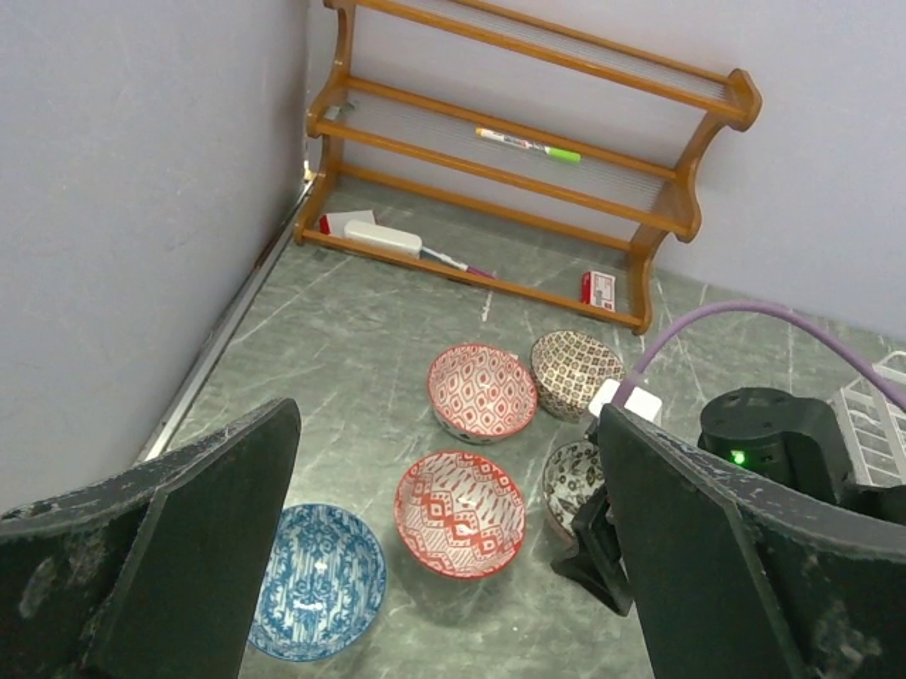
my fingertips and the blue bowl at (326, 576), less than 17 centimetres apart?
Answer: No
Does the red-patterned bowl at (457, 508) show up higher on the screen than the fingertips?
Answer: No.
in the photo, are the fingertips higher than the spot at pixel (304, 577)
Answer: Yes.
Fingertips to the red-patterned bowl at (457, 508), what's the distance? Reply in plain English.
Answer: Roughly 41.3 centimetres.
